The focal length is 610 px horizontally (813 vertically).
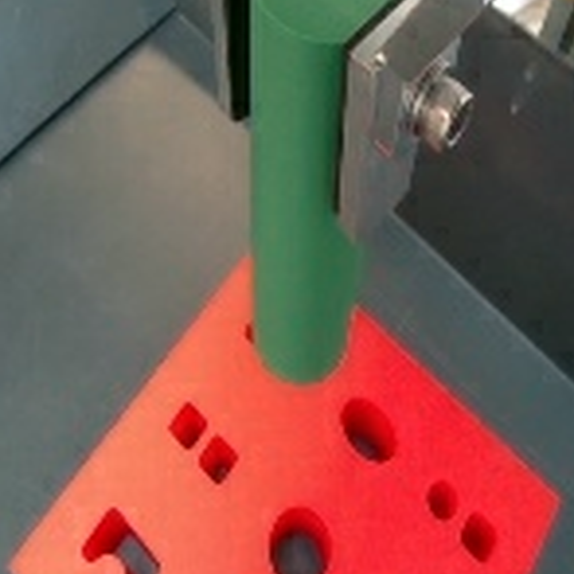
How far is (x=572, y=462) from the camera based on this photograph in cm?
43.1

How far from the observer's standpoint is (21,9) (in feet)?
1.666

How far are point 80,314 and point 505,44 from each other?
12.87 inches

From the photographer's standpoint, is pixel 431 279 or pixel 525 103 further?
pixel 431 279

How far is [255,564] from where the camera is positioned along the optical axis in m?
0.351

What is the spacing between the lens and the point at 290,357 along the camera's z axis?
0.594 ft

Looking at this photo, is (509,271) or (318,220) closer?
(318,220)

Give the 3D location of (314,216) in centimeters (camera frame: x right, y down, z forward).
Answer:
(0.7, -1.3, 14.6)

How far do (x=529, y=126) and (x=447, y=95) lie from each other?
28.0 cm

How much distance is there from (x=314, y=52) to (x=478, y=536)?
0.317 metres

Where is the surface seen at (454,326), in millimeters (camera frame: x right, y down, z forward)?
(128, 22, 466)

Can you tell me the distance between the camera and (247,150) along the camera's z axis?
52.3cm

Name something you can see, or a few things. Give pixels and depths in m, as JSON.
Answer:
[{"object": "board", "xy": [247, 501], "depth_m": 0.363}]

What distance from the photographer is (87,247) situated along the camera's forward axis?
48.2cm

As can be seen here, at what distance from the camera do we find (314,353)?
180 mm

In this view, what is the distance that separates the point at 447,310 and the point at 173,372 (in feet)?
0.700

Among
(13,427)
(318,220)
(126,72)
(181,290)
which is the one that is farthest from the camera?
(126,72)

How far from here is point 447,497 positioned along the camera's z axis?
14.82 inches
